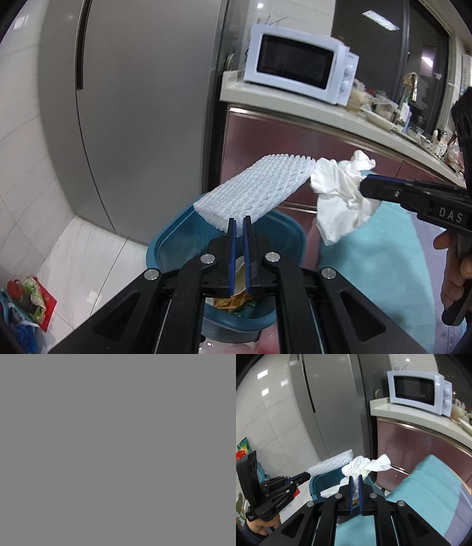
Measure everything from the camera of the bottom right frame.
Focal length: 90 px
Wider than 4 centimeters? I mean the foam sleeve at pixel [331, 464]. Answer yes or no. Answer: No.
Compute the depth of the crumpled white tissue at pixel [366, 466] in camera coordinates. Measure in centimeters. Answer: About 13.8 centimeters.
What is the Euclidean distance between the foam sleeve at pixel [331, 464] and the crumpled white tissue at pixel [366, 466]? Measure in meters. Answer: About 0.070 meters.
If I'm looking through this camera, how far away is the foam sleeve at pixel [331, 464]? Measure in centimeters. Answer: About 17.2 centimeters.
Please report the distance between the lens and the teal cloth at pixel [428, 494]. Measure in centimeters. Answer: About 14.7 centimeters.
